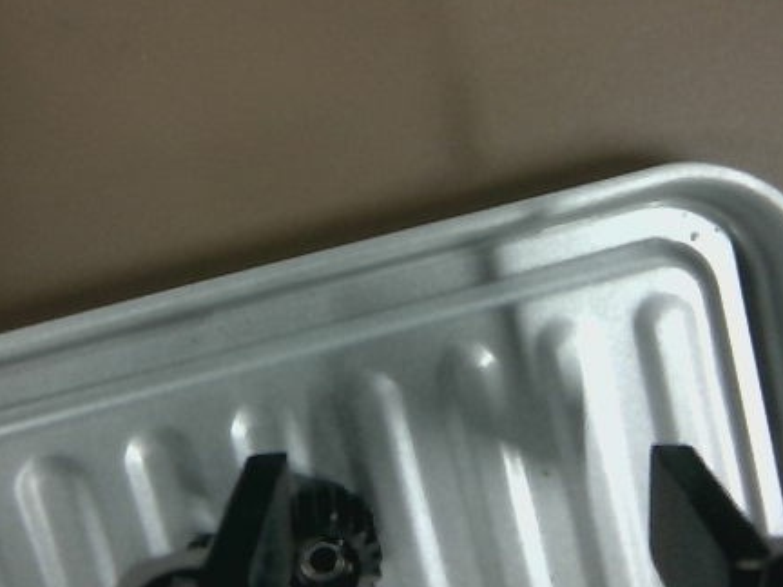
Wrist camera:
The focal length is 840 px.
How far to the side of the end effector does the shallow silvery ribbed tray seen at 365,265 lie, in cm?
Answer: left 1.9 cm
